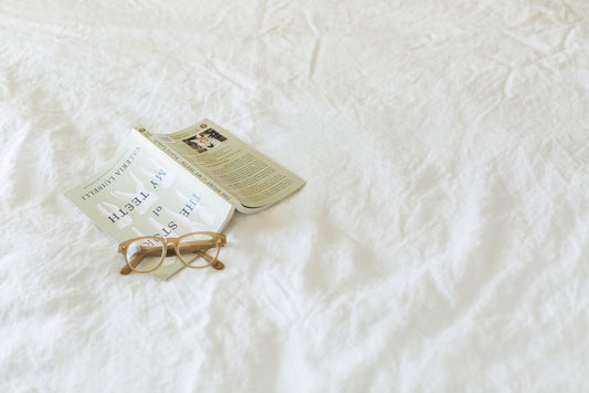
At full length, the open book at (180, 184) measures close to 31.8 centimetres.
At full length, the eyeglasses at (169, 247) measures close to 13.4 centimetres.
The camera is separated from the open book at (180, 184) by 106.9 centimetres.
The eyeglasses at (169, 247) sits 97.9 centimetres from the camera.
